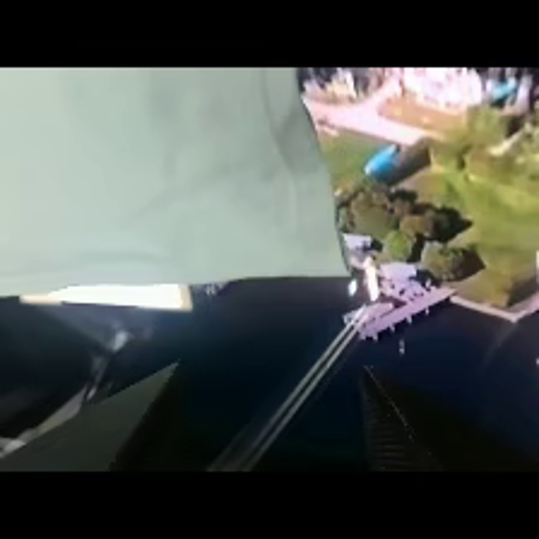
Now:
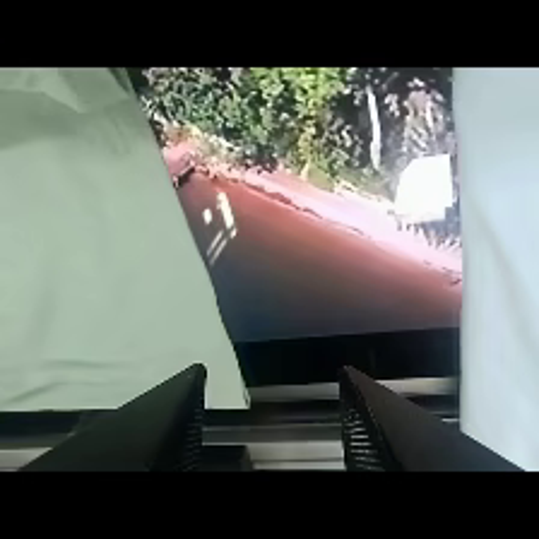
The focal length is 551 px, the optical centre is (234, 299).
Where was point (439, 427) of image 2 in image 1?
on the gripper
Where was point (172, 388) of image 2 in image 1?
on the gripper
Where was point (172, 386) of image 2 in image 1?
on the gripper
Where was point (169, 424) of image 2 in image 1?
on the gripper
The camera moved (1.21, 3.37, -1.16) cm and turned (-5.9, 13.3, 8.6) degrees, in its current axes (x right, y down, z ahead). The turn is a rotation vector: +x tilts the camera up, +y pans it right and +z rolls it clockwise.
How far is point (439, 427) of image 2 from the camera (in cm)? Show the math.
In image 1: it moves with the camera, so can't triangulate
Depth by eye ≈ 11.8 cm
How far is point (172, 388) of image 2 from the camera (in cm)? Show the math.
In image 1: it moves with the camera, so can't triangulate
Depth by eye ≈ 14.3 cm
